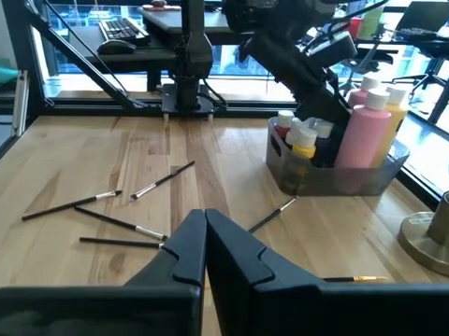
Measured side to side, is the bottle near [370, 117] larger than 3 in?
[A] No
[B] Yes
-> [A] No
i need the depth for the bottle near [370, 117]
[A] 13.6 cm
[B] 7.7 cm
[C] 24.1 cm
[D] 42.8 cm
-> [D] 42.8 cm
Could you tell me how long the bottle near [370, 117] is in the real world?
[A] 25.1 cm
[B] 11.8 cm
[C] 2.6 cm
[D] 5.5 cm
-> [B] 11.8 cm
